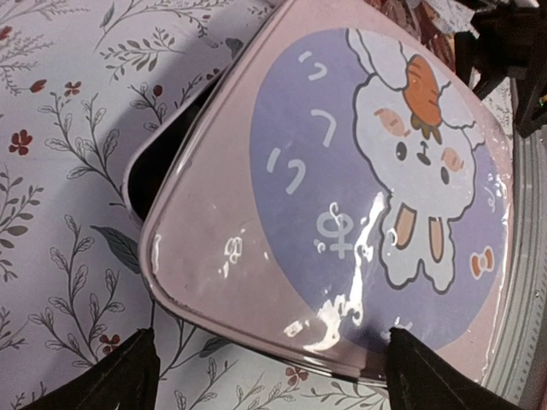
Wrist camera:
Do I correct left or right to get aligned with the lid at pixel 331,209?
Right
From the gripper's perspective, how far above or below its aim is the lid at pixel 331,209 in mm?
Up: 40 millimeters
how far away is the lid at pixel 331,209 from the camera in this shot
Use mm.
103 millimeters
